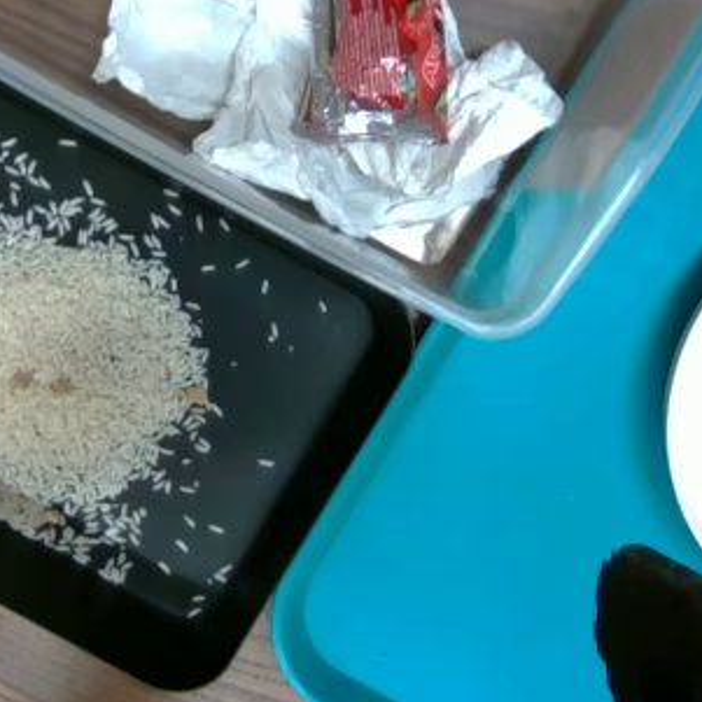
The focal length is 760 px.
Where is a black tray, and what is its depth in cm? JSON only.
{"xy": [173, 647], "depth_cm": 32.7}
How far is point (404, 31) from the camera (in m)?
0.26
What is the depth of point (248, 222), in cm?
31.7
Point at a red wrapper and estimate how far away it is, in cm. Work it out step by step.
Pixel: (374, 99)
Edge pixels: (316, 13), (441, 13)
Size in pixels = 441 - 316 = 125 px
Actual size ≈ 4.6 cm
Distance from the camera = focal length * actual size / size in pixels = 760 * 4.6 / 125 = 28.0 cm
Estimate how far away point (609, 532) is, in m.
0.33
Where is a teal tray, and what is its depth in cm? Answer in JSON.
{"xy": [504, 483], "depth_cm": 32.7}
